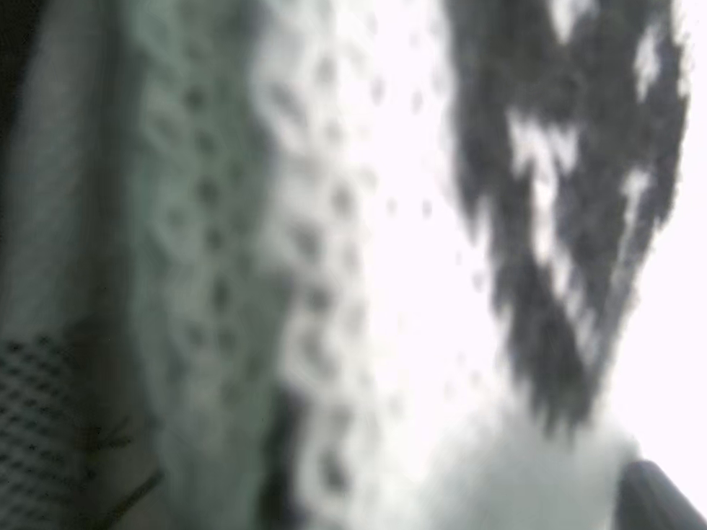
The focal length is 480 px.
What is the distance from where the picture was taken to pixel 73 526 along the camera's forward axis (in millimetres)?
84

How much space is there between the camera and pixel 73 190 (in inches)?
2.73

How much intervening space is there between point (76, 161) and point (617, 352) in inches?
3.26

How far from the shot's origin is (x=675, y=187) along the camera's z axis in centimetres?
7.6

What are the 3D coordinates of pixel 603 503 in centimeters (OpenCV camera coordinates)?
(4.2, 3.8, 7.9)

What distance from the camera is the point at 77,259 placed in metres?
0.073

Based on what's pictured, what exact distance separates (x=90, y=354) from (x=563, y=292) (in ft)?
0.228

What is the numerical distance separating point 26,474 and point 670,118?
10.3 centimetres

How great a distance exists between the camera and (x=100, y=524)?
0.094 metres

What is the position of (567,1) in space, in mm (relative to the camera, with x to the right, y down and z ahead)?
(27, -32, 56)

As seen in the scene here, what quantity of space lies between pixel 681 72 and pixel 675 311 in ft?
0.136

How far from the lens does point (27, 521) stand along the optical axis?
0.076 meters

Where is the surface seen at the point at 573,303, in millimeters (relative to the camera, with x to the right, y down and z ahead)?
(34, 6, 71)

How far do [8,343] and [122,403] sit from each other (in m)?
0.025

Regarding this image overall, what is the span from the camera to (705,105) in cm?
7.5

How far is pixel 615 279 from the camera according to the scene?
7.4 cm

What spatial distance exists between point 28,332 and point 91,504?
3.6cm

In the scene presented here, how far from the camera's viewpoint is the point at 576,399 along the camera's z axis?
75 mm
